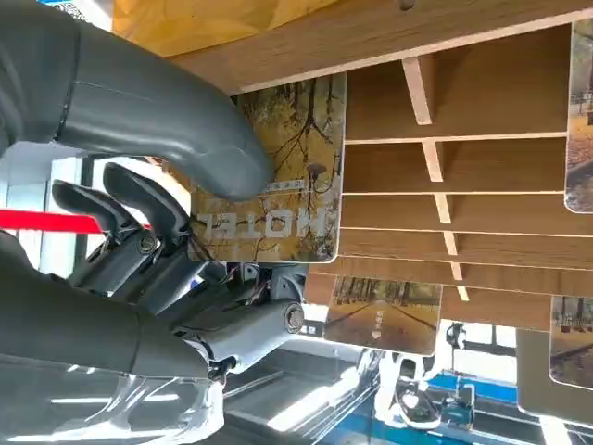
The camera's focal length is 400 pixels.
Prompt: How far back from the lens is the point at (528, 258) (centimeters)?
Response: 14.8 cm

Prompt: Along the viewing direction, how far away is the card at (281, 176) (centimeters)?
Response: 11.2 cm

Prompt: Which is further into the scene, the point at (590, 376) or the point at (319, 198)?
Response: The point at (590, 376)

